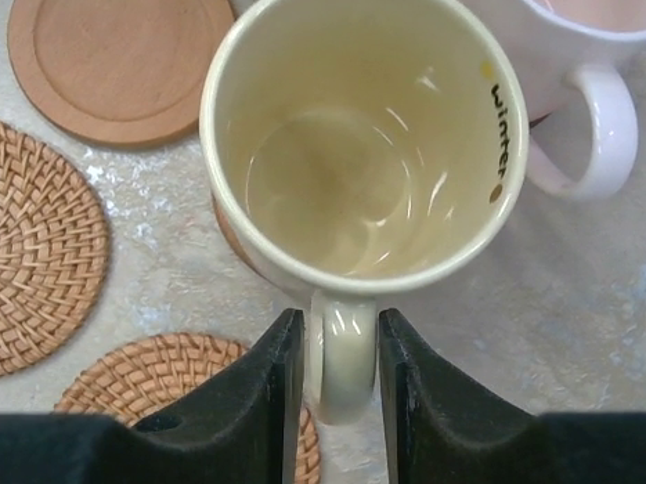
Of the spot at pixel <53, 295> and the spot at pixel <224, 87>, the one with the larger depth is the spot at pixel <53, 295>.
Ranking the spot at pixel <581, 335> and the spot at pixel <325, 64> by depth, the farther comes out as the spot at pixel <581, 335>.
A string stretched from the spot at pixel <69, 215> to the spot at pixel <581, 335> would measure 22.3 centimeters.
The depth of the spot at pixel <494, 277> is 23.7 centimeters.
